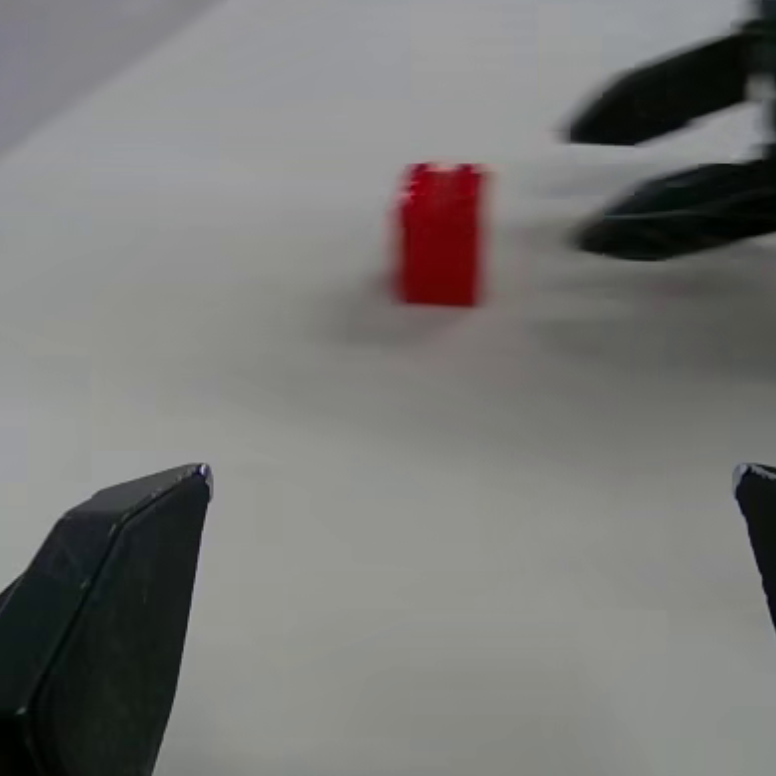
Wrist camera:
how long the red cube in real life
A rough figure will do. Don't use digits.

Two inches.

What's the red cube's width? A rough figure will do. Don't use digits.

One inch.

